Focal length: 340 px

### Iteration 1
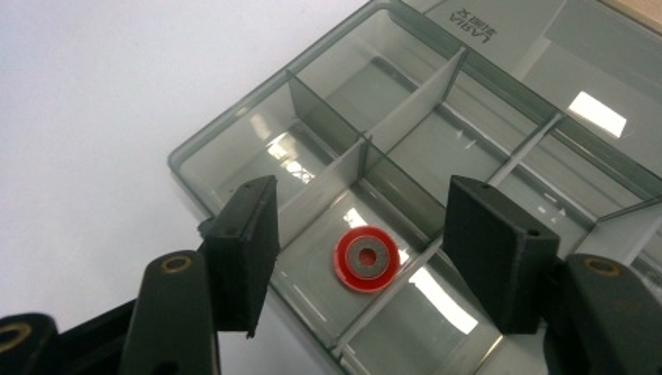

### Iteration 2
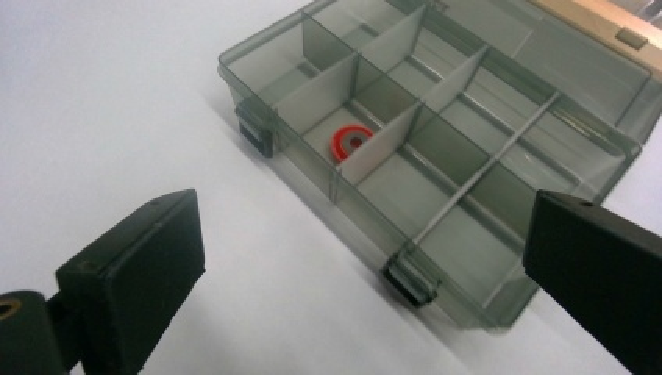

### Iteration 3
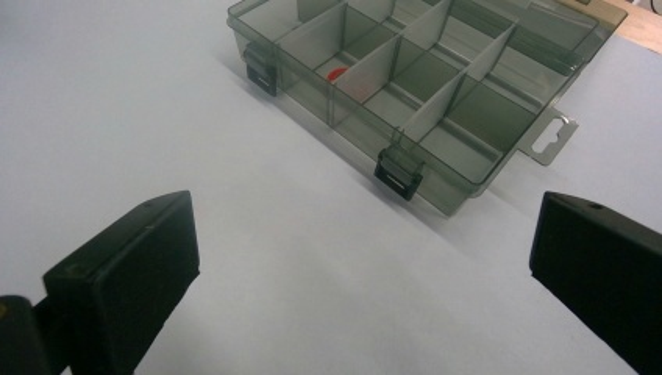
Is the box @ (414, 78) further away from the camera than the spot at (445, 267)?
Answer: yes
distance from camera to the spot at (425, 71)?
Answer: 221 mm
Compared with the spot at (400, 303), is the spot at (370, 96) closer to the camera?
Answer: no
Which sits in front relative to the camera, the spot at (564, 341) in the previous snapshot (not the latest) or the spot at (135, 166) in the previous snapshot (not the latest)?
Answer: the spot at (564, 341) in the previous snapshot (not the latest)
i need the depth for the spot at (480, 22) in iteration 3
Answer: 242 mm
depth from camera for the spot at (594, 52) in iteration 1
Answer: 196 mm
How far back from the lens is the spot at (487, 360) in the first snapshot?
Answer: 142 mm
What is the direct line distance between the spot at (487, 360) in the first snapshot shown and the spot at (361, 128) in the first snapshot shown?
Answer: 123 mm
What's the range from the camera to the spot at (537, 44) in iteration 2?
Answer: 265 mm
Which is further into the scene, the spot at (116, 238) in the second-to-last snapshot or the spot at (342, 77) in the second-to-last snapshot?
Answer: the spot at (342, 77) in the second-to-last snapshot
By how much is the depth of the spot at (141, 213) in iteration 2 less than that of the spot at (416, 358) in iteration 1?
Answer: 66 mm
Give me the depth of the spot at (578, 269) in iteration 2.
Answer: 79 mm
